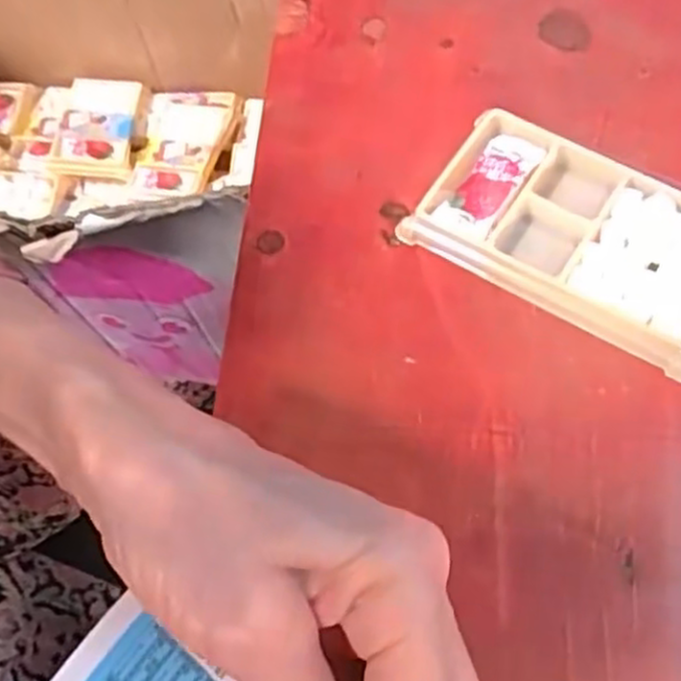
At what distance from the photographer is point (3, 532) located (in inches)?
13.38

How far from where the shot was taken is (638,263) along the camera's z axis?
304 millimetres

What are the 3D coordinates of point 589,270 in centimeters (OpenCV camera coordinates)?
(10.3, -2.8, 30.3)

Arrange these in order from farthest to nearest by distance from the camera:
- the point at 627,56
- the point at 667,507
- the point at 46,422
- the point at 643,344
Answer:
the point at 627,56 → the point at 643,344 → the point at 667,507 → the point at 46,422

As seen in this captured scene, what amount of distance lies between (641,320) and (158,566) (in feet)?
0.69

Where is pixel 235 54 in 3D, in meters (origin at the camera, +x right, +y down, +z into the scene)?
(-0.102, -0.290, 0.835)

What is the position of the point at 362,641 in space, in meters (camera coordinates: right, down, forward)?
(0.005, 0.068, 0.164)

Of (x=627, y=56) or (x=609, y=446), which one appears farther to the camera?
(x=627, y=56)

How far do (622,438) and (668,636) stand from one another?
75 mm

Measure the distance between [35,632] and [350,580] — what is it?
220 millimetres

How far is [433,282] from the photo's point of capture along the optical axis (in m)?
0.32

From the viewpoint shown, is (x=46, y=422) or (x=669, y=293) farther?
(x=669, y=293)

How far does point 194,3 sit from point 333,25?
45.0cm

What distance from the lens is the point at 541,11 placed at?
0.39 m

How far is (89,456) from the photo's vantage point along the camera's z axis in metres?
0.18

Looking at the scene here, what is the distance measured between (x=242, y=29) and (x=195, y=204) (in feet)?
1.44

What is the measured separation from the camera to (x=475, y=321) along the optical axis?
1.026ft

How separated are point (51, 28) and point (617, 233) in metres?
0.73

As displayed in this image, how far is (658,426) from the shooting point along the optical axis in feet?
0.92

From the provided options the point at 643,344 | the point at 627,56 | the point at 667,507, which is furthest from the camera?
the point at 627,56

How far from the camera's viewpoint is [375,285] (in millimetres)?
328

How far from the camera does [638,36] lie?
0.38 meters
